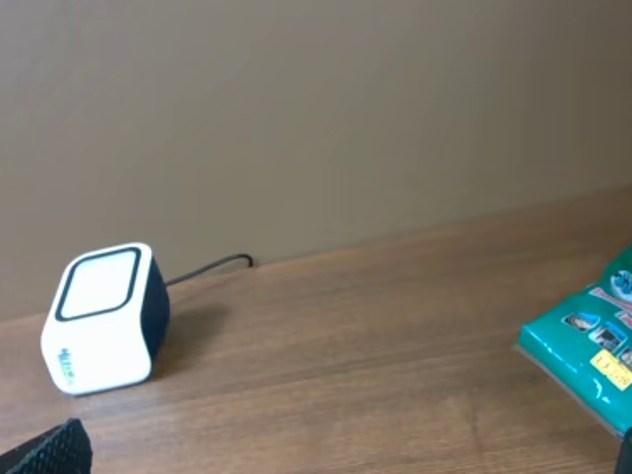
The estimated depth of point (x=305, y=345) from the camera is 47.2 cm.
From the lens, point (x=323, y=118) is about 57.8 cm away.
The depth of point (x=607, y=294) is 32.3 cm.
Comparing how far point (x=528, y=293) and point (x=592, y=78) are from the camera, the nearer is point (x=528, y=293).
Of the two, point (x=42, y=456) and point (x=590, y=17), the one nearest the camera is point (x=42, y=456).
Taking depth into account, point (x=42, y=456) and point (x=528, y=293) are 43.7 cm apart.
